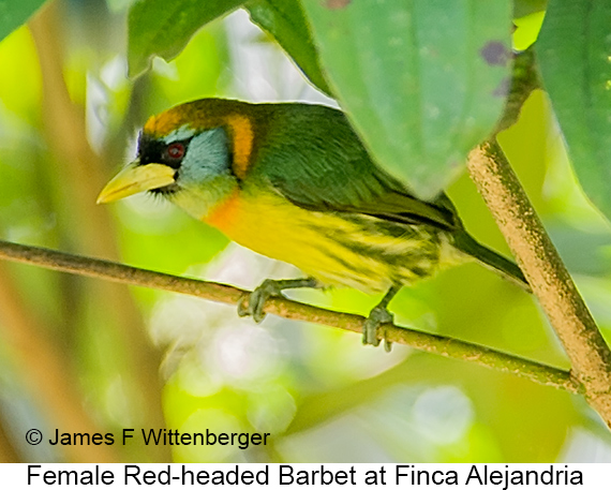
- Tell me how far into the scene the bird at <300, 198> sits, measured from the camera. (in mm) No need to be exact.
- The bird at <300, 198> sits about 374mm away.
